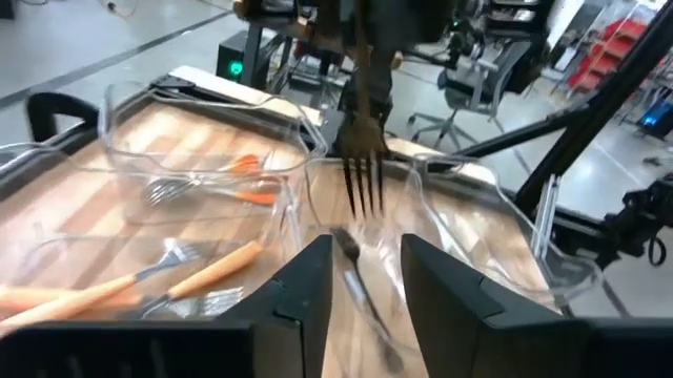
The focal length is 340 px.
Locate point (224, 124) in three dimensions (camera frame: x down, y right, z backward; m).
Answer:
(-0.123, -0.209, -0.622)

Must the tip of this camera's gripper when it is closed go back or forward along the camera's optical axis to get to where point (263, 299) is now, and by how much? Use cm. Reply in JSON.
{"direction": "back", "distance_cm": 4.5}

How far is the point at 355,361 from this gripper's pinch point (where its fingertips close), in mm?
282

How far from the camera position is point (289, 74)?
2569 mm

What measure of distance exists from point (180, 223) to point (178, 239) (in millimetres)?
28

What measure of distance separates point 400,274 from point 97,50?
302.2cm

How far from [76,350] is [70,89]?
265.1 centimetres

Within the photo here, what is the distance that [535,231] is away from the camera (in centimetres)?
60.9

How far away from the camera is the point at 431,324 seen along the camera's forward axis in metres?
0.081

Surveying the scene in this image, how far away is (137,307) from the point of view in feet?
1.044

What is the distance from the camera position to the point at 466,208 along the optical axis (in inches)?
25.79

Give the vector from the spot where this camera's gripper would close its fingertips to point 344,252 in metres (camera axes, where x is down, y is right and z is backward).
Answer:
(0.062, -0.002, -0.344)

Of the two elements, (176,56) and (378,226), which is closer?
(378,226)

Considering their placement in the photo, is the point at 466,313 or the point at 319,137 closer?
the point at 466,313

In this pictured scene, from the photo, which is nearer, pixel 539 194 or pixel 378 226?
pixel 378 226

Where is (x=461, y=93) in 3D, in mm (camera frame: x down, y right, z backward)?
(-758, 949, -2630)

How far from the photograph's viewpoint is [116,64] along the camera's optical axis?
245.4cm

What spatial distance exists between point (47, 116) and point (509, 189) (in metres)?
0.803

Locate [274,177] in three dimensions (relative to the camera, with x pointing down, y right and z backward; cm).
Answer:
(-2.1, -9.8, -52.6)

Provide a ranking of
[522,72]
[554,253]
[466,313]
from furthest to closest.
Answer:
[522,72]
[554,253]
[466,313]

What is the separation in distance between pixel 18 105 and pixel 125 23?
166.8cm

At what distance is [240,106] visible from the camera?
2.143ft

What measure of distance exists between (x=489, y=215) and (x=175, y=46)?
3216 millimetres

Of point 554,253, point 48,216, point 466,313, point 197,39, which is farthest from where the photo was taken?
point 197,39

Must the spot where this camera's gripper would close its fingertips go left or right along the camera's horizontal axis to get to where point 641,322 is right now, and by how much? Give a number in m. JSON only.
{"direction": "right", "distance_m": 0.022}

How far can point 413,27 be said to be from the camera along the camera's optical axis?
0.189 m

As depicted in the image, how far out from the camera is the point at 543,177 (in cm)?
62.1
